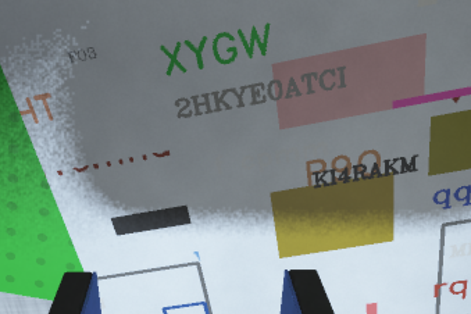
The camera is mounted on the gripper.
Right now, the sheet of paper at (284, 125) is 7.5 cm from the gripper tips.
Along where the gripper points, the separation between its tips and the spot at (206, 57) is 5.8 cm.
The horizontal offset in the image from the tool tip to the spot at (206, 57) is 0.6 cm to the right.
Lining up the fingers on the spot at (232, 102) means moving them 1.5 cm to the right and 4.0 cm up.
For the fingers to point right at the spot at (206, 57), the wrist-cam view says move up.
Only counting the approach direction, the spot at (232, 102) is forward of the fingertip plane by 5.8 cm.
